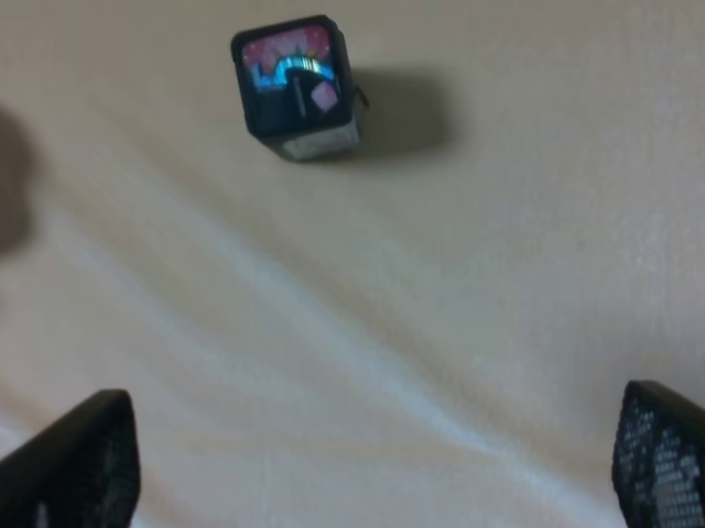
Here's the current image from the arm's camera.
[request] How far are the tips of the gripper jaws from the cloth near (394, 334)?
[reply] 223mm.
